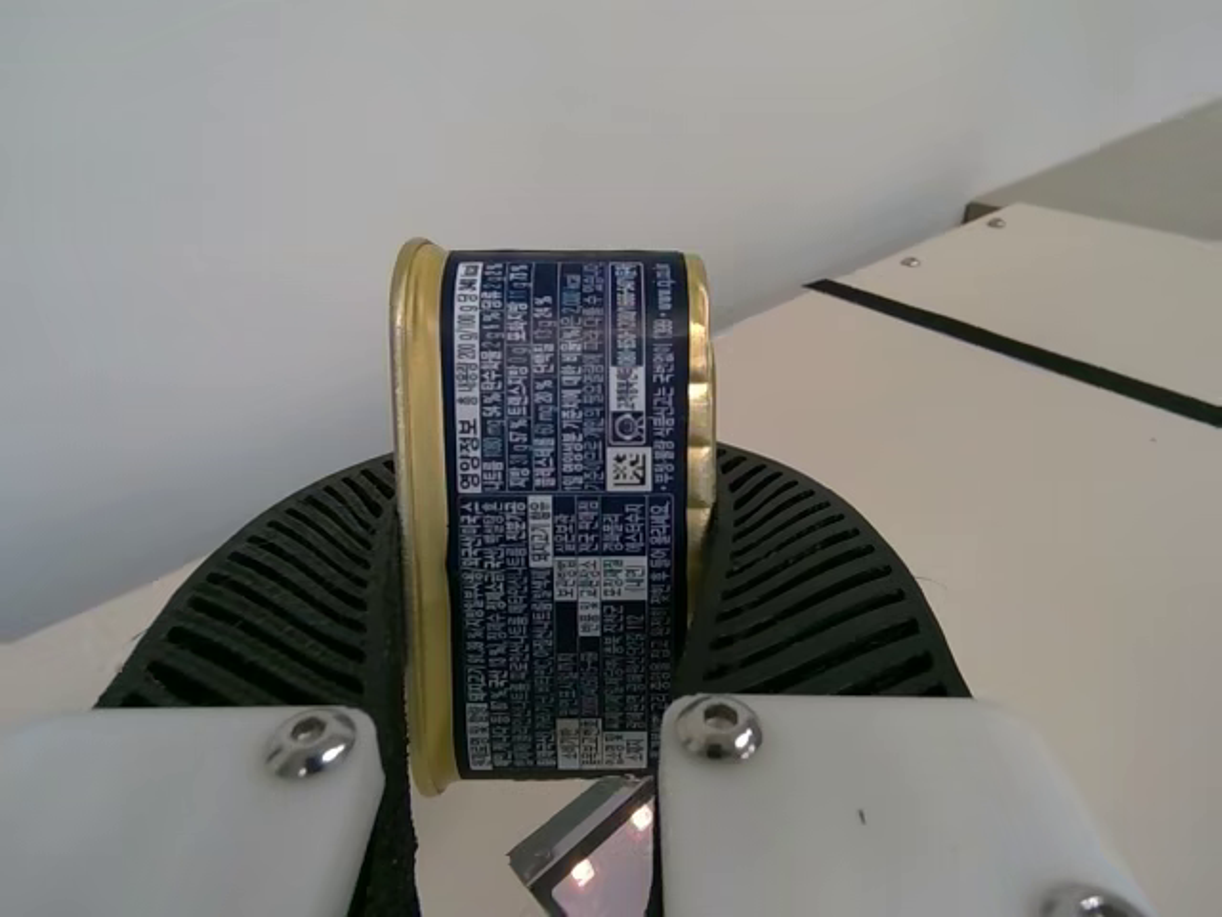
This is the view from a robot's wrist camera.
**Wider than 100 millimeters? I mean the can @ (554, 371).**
No

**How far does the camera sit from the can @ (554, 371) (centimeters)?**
10.5 centimeters

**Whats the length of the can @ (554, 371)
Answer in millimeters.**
78 millimeters

